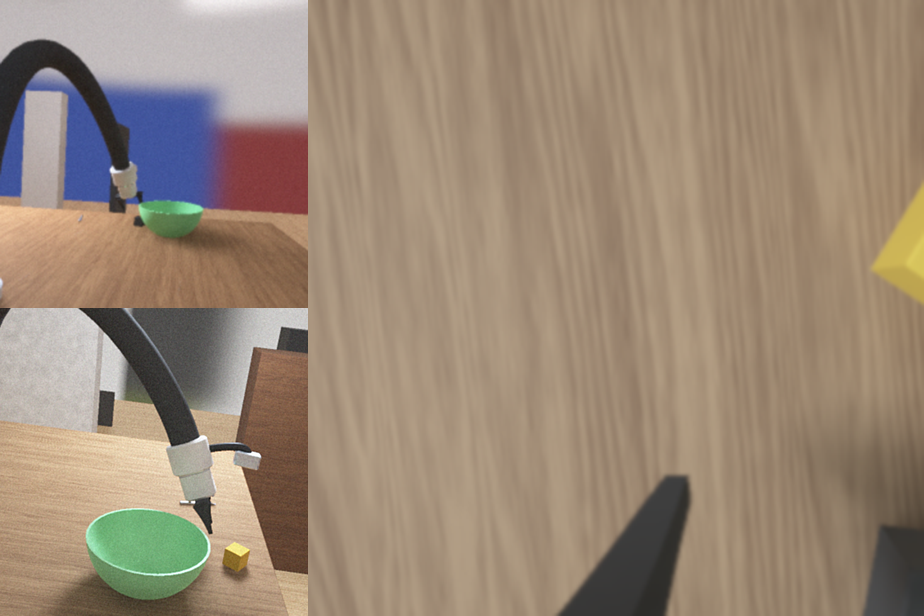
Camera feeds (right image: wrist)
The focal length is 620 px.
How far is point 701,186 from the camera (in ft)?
0.49

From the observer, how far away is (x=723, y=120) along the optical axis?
0.488 ft

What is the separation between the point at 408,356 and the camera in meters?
0.16

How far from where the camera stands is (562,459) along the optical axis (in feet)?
0.52

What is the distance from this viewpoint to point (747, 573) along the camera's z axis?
151mm

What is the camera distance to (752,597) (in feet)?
0.49

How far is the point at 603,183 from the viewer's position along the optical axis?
0.506 feet
